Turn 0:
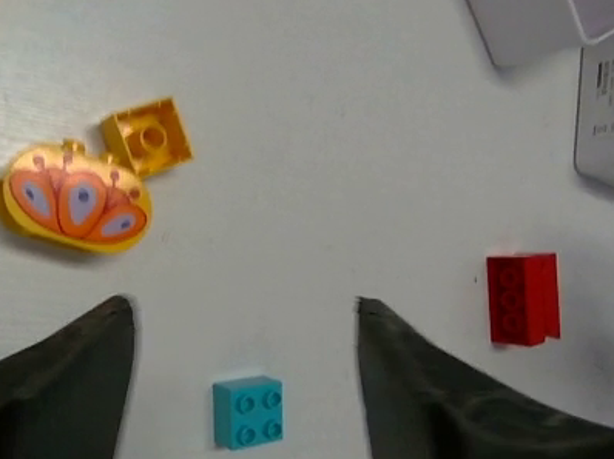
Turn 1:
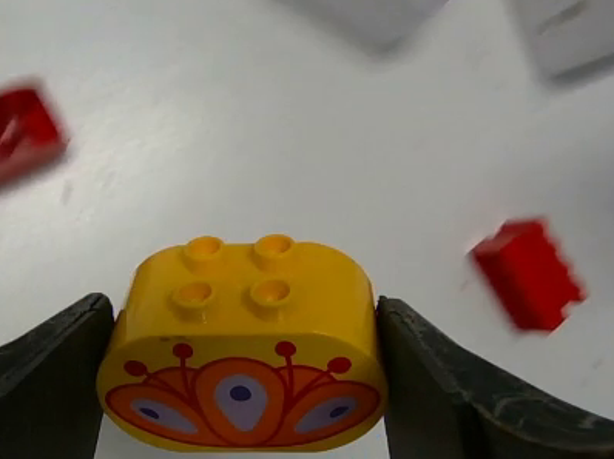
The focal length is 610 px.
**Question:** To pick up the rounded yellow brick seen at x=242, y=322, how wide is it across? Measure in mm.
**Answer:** 54 mm.

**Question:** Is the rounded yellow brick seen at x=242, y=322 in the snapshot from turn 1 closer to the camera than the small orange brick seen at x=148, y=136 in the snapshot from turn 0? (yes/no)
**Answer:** Yes.

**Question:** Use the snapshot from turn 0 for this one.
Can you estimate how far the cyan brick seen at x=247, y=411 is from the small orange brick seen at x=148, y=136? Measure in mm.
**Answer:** 145 mm.

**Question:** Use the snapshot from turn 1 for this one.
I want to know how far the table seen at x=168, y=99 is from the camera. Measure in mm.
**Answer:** 340 mm.

